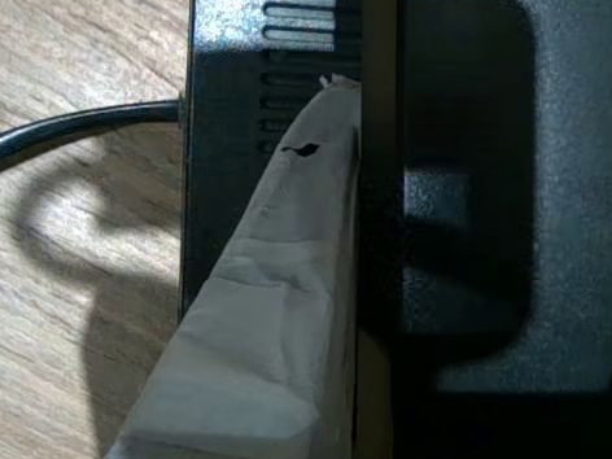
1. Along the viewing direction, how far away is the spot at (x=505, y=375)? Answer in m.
About 0.09m from the camera.
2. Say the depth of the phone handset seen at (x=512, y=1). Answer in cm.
The depth is 9cm.
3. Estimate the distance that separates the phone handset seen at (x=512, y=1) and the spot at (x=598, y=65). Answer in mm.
It's about 11mm.
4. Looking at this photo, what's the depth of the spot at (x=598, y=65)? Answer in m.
Its depth is about 0.09m.
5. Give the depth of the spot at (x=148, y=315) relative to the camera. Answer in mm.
202mm.
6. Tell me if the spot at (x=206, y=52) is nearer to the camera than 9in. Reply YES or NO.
YES
